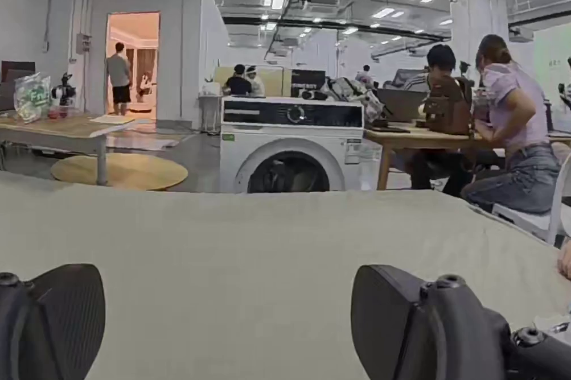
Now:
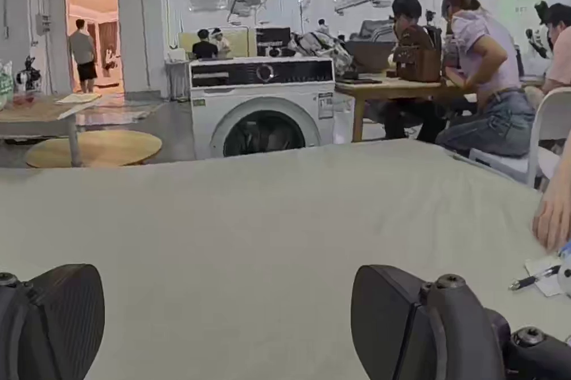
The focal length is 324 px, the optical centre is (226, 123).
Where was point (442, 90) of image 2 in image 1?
[470, 142]
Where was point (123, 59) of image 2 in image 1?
[158, 87]
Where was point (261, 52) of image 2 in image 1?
[294, 93]
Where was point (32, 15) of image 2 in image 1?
[73, 33]
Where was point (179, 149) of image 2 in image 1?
[204, 181]
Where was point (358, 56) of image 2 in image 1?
[389, 104]
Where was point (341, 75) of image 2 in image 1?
[370, 122]
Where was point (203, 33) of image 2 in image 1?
[239, 68]
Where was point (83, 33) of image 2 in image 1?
[122, 57]
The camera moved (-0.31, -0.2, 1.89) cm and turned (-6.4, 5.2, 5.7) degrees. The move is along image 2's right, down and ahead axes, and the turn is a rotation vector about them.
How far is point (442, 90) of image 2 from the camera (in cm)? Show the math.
In image 1: (470, 142)
Lens distortion: too large to triangulate
Depth by eye: about 121.8 cm
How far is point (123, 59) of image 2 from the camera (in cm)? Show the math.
In image 1: (158, 87)
Lens distortion: small
Corrected for the turn = (158, 87) rotated by (6.4, -5.2, -5.7) degrees = (120, 57)
Parallax in x = 120 - 123 = -3 px, too small to triangulate
Depth by eye: about 597.0 cm
